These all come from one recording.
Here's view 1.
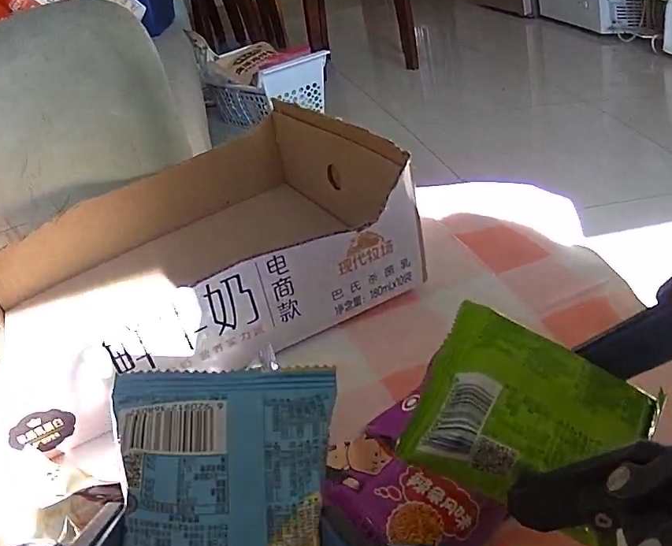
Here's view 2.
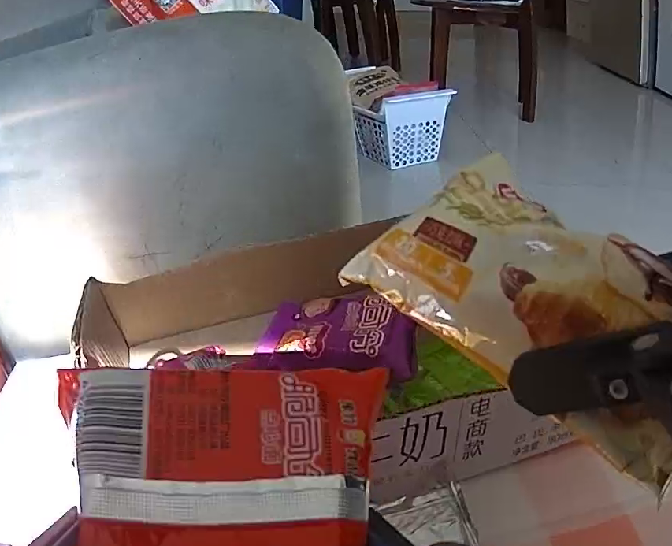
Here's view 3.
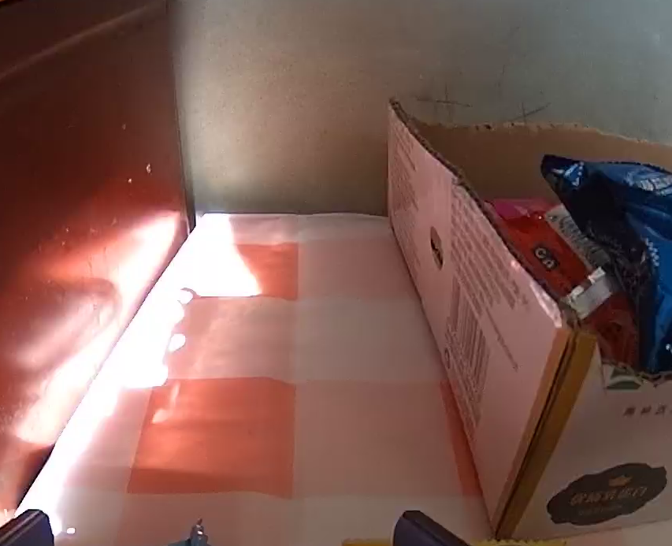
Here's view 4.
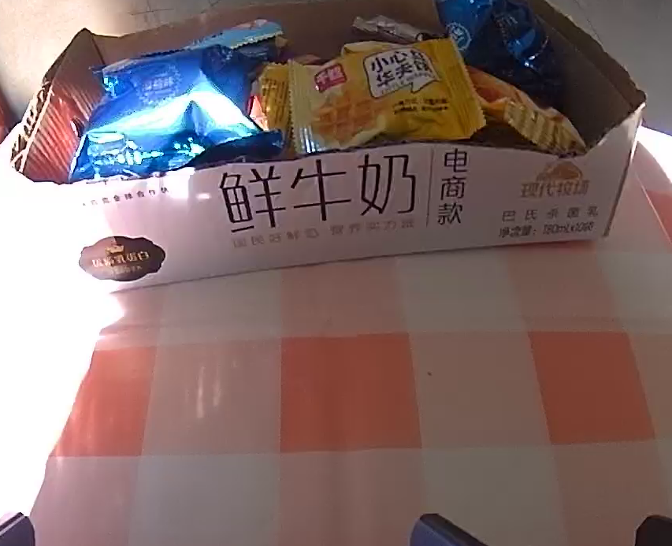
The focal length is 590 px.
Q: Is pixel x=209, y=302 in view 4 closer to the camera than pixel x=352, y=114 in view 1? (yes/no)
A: Yes
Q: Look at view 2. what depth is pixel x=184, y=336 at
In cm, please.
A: Approximately 42.2 centimeters
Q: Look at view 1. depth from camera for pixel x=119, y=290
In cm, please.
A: Approximately 42.1 centimeters
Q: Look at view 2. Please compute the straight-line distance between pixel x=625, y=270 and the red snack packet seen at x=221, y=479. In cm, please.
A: Approximately 12.4 centimeters
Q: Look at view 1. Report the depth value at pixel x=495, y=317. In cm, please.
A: Approximately 19.4 centimeters
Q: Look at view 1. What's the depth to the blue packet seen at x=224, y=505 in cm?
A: Approximately 13.8 centimeters
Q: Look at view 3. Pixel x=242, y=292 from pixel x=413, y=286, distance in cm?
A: Approximately 8.2 centimeters
